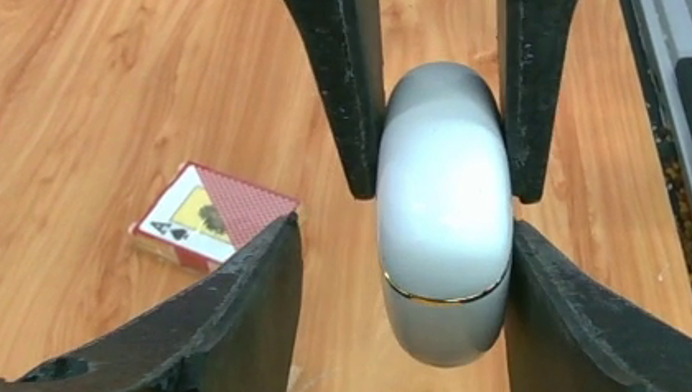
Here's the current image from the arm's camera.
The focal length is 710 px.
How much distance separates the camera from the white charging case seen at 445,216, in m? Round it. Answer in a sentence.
Looking through the camera, the white charging case seen at 445,216 is about 0.11 m away.
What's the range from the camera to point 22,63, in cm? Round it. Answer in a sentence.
The estimated depth of point 22,63 from the camera is 61 cm.
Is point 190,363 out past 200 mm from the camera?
no
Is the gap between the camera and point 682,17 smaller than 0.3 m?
no
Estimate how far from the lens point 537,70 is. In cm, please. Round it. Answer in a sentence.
Along the camera's viewing axis, point 537,70 is 11 cm out.
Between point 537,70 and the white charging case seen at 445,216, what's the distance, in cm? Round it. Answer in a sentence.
The segment joining point 537,70 and the white charging case seen at 445,216 has a length of 3 cm.
